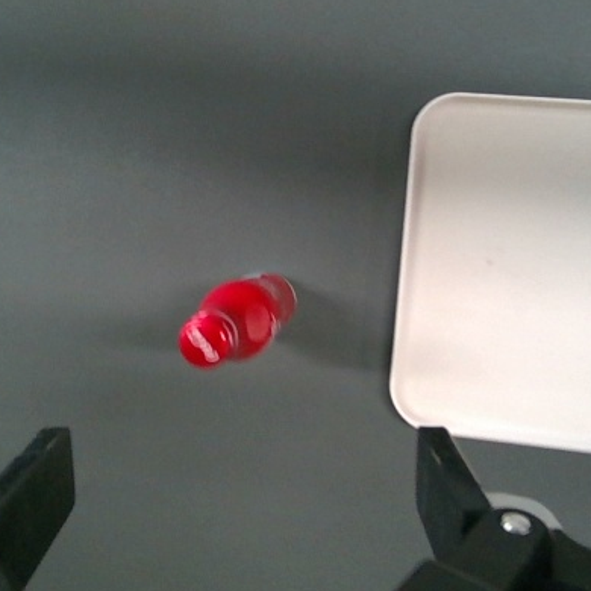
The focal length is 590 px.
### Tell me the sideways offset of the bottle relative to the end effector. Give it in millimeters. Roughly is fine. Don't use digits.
thirteen millimetres to the left

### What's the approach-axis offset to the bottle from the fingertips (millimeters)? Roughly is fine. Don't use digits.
one hundred seventy-one millimetres

